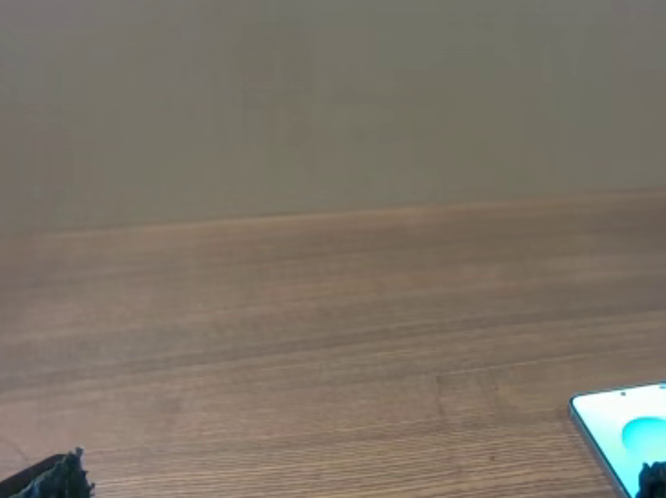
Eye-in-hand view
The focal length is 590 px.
Need the left-right offset of the phone located at (643, 424) wrt the fingertips. Give it in meters. Format: JSON Use signs: + is right. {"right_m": 0.148}
After going 0.079 m forward, am I still short of the phone located at (643, 424)? Format: JSON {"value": true}
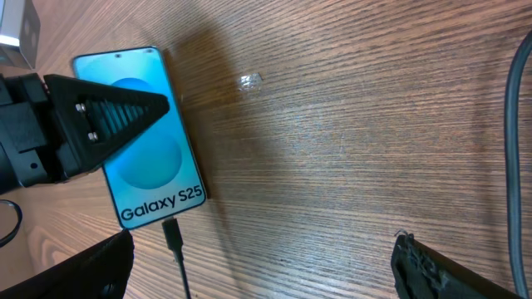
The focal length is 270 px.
Need the left-right offset of the phone located at (152, 174) wrt the fingertips. Give it in meters. Format: JSON Count right as positive. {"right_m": -0.088}
After going 0.06 m forward, am I still short of the phone located at (152, 174)? Format: JSON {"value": true}
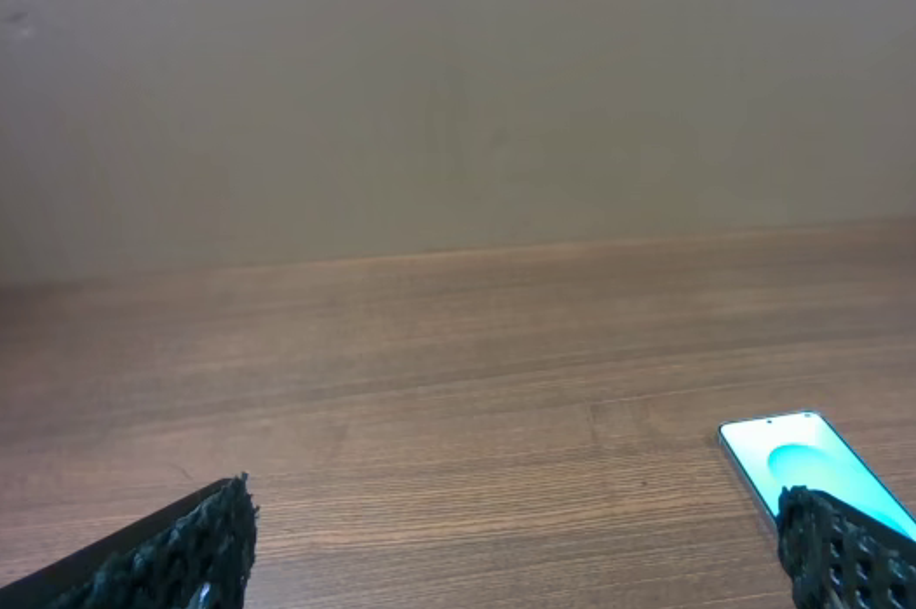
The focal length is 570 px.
Need the left-right offset of the phone located at (786, 449) wrt the fingertips. Give it in meters. Format: JSON Positive means right. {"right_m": 0.150}
After going 0.4 m forward, am I still short of the phone located at (786, 449)? Format: JSON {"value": false}
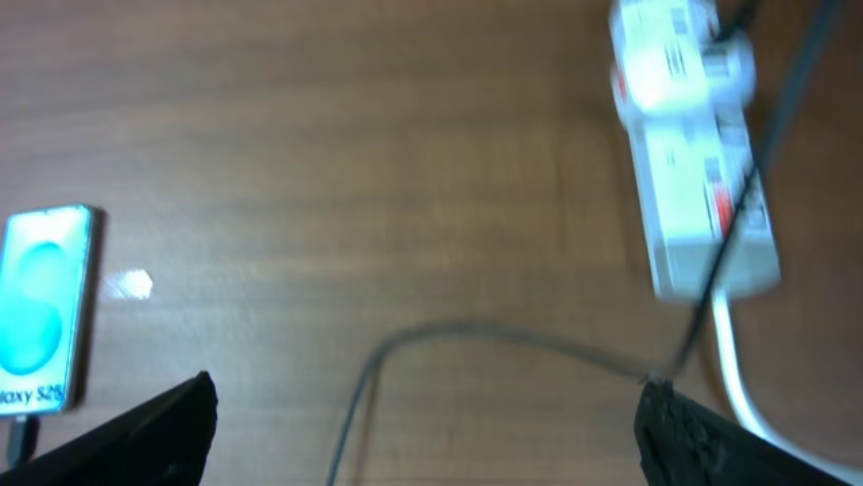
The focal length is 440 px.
Need the left-right offset of the phone located at (51, 235) wrt the fingertips. Give it in meters. Format: JSON Count right as positive. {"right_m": -0.277}
After going 0.4 m forward, am I still short of the phone located at (51, 235)? Format: JSON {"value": false}
